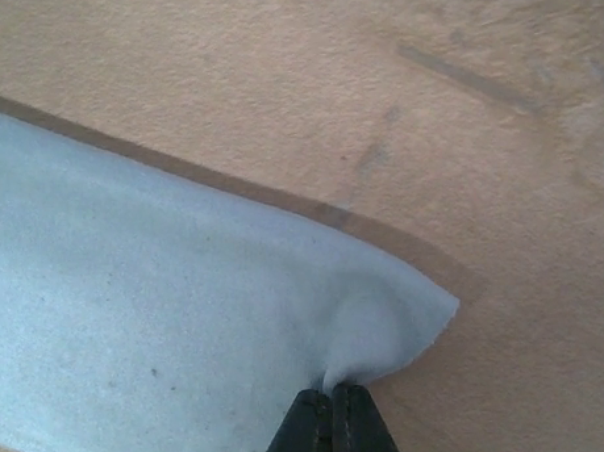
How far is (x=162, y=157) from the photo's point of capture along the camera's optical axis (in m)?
0.10

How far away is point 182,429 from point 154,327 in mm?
21

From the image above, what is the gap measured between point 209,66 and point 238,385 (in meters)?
0.06

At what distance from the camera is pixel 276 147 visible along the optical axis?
0.306ft

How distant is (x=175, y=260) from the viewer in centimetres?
9.7

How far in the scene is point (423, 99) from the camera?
0.09 meters

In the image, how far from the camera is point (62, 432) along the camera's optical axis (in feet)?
0.35

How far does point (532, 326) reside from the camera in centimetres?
8.8

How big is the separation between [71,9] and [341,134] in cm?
5.5

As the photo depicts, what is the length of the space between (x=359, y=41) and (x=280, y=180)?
0.03 meters

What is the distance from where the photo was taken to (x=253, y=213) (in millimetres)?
94

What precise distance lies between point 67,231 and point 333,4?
65 millimetres

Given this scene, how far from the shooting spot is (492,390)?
90 mm

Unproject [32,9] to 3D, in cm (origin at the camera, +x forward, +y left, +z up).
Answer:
(9.9, 5.0, 4.0)

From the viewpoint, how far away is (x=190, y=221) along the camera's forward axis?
9.6cm

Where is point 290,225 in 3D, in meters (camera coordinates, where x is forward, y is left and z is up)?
(0.093, 0.002, 0.000)

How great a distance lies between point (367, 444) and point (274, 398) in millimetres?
30

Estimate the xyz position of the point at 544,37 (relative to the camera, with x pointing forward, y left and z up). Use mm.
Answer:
(83, -40, 31)
